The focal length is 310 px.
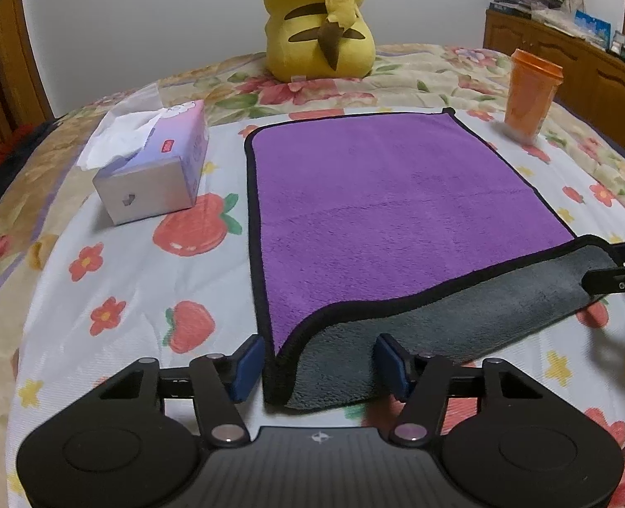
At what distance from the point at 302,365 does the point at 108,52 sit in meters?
1.754

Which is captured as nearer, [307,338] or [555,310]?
[307,338]

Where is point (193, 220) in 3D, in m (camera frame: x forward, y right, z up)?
(0.252, -0.102, 0.030)

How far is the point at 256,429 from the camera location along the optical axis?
0.451 ft

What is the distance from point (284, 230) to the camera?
23.0 centimetres

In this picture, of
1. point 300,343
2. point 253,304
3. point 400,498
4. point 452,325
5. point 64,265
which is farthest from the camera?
point 64,265

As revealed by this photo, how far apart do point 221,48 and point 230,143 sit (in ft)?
4.305

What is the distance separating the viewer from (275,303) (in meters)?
0.185

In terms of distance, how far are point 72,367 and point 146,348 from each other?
2.59 inches

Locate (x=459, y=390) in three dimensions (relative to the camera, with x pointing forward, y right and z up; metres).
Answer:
(0.089, 0.050, -0.046)

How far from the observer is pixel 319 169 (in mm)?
286

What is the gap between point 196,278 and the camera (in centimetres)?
20.8

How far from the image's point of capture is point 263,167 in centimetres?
29.4

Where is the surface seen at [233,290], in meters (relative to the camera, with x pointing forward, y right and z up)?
(0.199, -0.052, -0.024)

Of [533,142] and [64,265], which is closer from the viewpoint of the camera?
[64,265]

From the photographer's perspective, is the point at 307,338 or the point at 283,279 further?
the point at 283,279

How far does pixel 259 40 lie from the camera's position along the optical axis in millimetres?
1259

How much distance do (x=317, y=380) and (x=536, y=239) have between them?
221 millimetres

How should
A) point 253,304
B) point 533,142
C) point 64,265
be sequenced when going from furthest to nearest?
point 533,142 → point 64,265 → point 253,304

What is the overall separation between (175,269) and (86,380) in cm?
10.6

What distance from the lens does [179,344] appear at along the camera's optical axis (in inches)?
6.77

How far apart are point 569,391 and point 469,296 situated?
3.88 inches

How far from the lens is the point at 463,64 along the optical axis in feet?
2.352
